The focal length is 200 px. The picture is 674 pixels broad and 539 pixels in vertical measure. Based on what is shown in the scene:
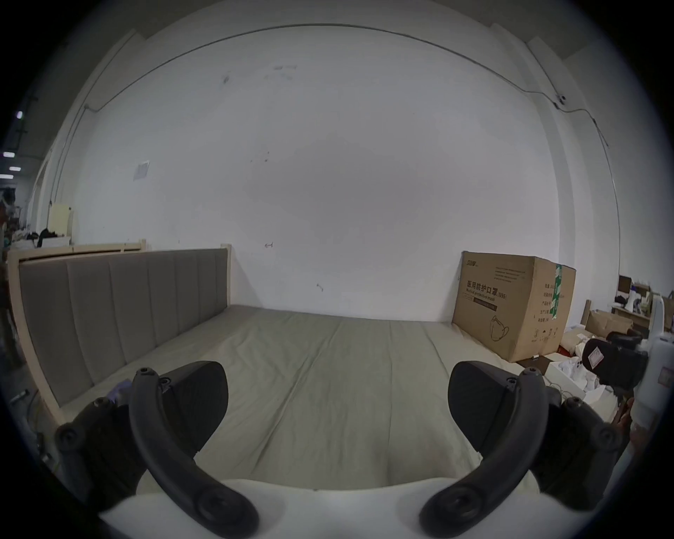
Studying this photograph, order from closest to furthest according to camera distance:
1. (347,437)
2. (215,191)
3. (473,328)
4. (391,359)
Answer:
(347,437) → (391,359) → (473,328) → (215,191)

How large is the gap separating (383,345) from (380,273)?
48.0 centimetres

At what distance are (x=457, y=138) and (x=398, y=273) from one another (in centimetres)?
111.0

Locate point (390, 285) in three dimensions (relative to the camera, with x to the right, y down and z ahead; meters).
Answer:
(0.325, 0.094, 1.197)

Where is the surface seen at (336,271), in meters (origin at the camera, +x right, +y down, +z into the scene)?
(-0.007, 0.006, 1.182)

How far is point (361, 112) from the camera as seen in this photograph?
1.062 metres

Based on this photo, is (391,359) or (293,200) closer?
(391,359)

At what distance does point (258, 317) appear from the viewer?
101.4 centimetres

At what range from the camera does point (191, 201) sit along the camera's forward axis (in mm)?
1115

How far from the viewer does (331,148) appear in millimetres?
1094

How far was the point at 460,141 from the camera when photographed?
107.7cm

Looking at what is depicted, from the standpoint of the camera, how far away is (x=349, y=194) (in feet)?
3.707

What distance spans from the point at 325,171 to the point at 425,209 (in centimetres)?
66.6

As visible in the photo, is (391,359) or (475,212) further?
(475,212)

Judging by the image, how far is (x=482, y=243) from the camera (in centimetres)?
117.0

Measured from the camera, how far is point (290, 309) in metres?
1.204

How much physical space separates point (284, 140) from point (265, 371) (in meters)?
1.278

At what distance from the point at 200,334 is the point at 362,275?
3.010 ft

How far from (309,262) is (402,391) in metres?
0.857

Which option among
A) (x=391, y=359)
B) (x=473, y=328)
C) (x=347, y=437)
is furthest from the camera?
(x=473, y=328)

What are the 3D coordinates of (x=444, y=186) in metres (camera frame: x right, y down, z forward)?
(0.711, -0.556, 1.123)

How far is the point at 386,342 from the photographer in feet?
2.843
